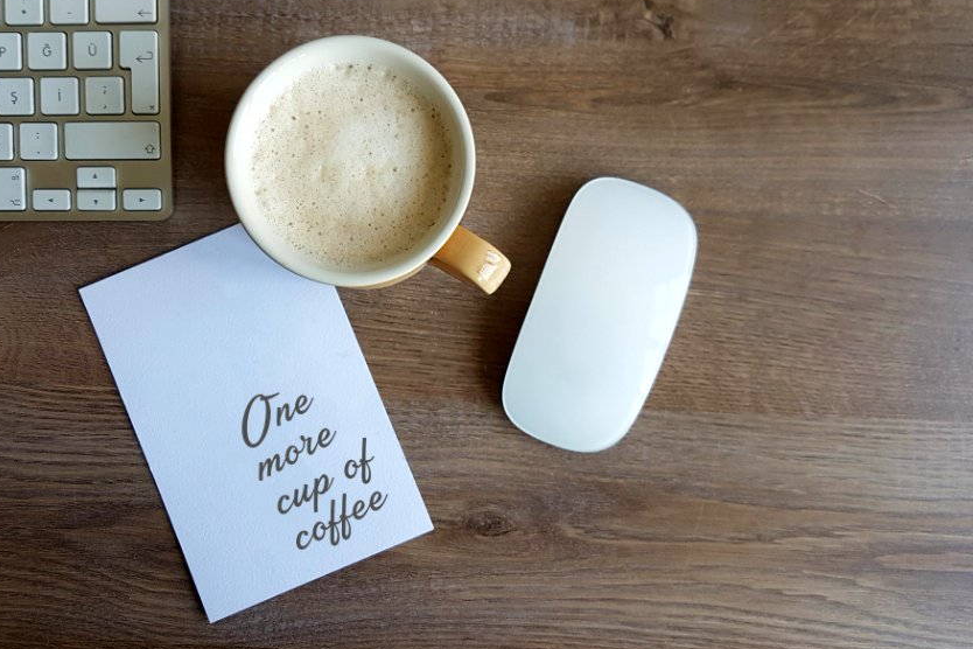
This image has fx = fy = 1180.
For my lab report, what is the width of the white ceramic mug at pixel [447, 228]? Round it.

4 in

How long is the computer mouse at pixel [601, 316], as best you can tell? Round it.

4 in

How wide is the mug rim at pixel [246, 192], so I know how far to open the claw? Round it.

4 in

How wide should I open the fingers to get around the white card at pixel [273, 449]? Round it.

4 in

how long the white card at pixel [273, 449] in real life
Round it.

6 in

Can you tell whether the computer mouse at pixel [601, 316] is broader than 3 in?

no

